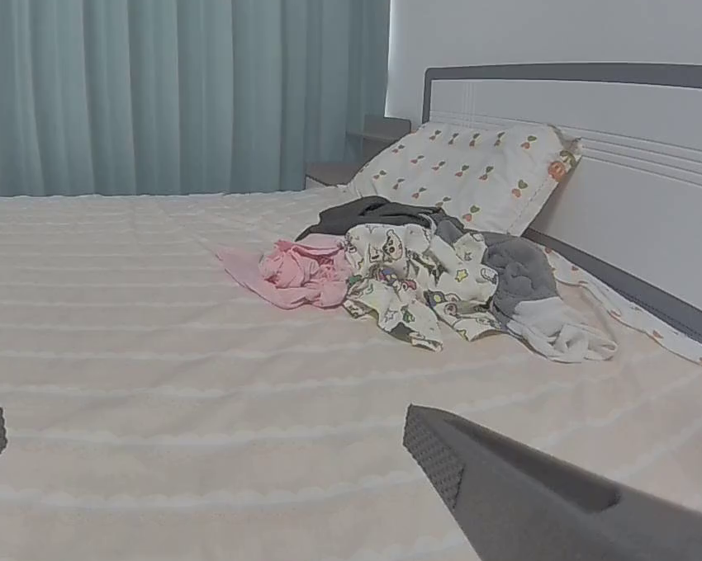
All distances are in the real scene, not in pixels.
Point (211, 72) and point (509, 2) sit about 1.08 meters from each other.
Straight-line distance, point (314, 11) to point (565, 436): 1.74 meters.
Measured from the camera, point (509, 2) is 1.13 meters away.
